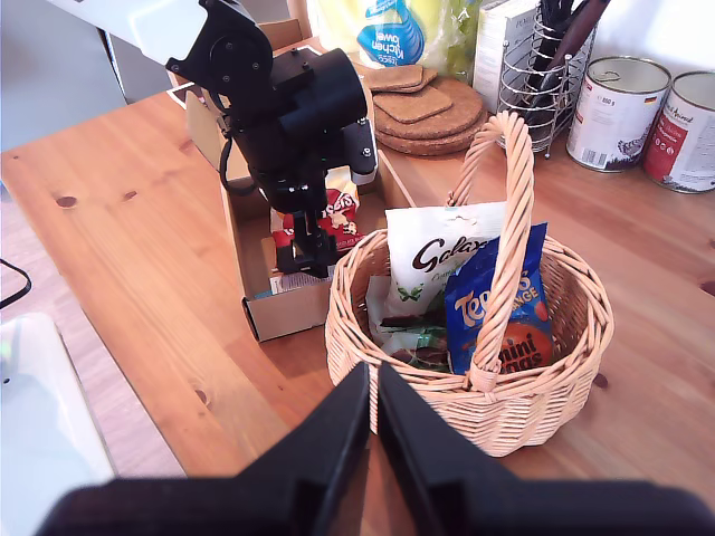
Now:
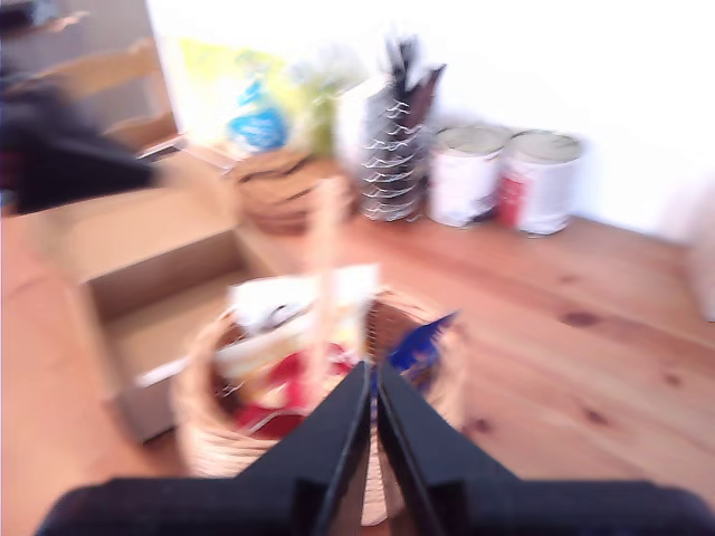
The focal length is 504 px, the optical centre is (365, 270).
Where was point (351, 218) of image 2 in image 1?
hidden
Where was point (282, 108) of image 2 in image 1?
[418, 21]
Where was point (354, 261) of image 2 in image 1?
[480, 194]
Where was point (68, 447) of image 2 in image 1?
[209, 331]
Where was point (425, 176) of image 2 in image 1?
[568, 110]
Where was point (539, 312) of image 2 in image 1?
[678, 274]
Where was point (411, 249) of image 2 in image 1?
[542, 188]
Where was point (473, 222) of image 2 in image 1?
[615, 167]
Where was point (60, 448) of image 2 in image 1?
[202, 331]
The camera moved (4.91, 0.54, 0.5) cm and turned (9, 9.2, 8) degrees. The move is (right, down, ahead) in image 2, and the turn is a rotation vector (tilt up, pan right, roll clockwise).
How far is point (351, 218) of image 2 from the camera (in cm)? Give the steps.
In image 1: hidden, so can't triangulate
Depth by eye ≈ 78.1 cm
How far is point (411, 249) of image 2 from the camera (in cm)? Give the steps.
In image 1: (542, 188)
Lens distortion: small
With the camera's turn undone = (542, 188) rotated by (-9, -9.2, -8) degrees = (446, 252)
Parallax in x = 446 − 411 = 35 px
Pixels from centre = 446 − 365 = 81 px
Depth = (focal length × move right − pixels from centre × move ahead) / parallax = (504 × 4.91 − 81 × 0.5) / 35 = (2474.64 − 40.5) / 35 = 2434.14 / 35 = 69.5 cm
